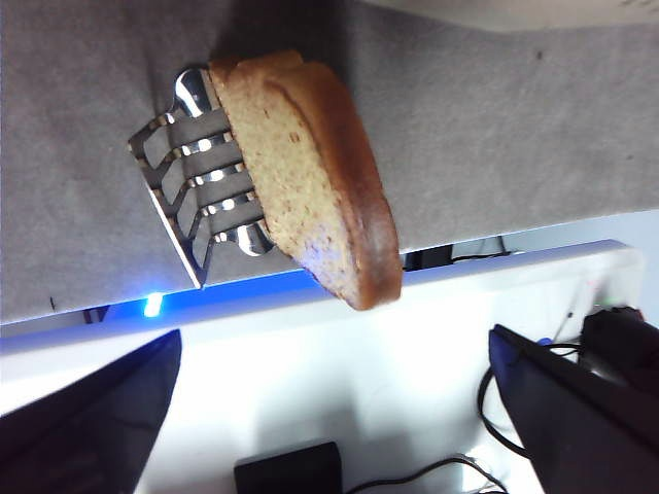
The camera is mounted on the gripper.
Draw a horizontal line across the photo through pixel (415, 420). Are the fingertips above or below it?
Above.
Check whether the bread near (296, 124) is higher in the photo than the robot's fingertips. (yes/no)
Yes.
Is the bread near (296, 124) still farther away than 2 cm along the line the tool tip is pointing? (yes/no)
Yes.
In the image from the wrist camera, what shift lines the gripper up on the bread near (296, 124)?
1.4 cm to the left and 5.5 cm up.
